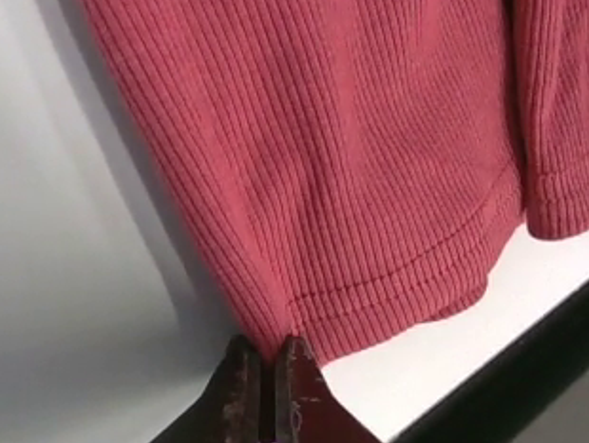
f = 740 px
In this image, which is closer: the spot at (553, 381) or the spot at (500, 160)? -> The spot at (500, 160)
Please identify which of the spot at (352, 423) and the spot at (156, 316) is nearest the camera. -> The spot at (352, 423)
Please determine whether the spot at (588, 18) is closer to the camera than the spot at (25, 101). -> No
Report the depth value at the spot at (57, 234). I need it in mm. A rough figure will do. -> 124 mm
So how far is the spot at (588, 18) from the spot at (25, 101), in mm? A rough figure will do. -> 140 mm
